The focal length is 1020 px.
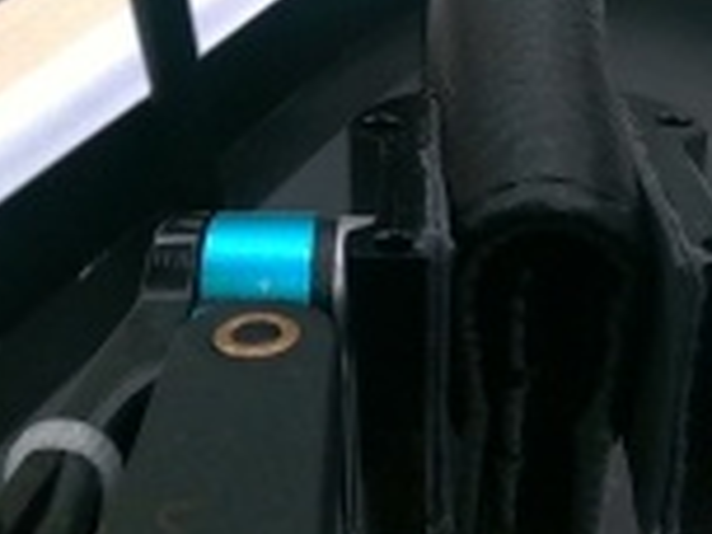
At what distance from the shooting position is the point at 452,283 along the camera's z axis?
0.268 feet

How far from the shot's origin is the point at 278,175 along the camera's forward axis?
0.841ft

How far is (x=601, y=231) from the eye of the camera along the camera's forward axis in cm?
8.0

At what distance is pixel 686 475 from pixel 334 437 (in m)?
0.031

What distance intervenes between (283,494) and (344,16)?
234 mm

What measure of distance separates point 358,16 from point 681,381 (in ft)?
0.732

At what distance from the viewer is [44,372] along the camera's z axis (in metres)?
0.216

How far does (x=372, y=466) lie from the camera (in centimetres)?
8.4

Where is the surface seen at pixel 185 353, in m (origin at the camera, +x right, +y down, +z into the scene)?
(-0.012, 0.006, 0.074)

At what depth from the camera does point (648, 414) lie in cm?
8.3

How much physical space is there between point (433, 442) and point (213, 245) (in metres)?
0.025

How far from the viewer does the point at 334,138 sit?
0.867ft

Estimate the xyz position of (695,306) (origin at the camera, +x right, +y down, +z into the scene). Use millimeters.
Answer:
(25, 3, 74)

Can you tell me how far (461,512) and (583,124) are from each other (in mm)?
35

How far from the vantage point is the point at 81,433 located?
74 mm

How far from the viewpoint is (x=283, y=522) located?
0.058m

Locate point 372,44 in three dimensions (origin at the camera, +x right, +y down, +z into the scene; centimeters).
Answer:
(0.5, -6.4, 28.9)
